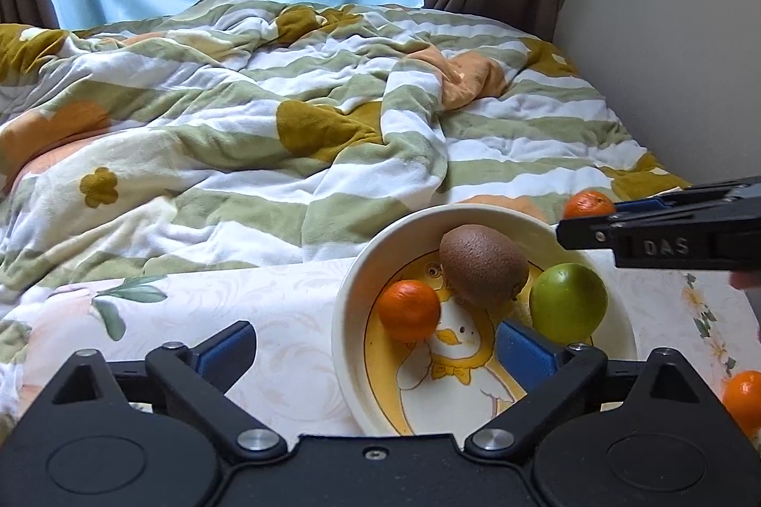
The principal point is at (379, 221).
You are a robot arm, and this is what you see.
> Identify the tangerine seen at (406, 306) and give its position relative to the camera as x, y, z in inches, using the axes x right, y down, z forward.
(0.7, 1.6, 8.6)
> Relative to the camera, what is the 3D location of the kiwi? Give three values in inches along the axes x right, y down, z forward.
(2.5, 0.7, 9.2)
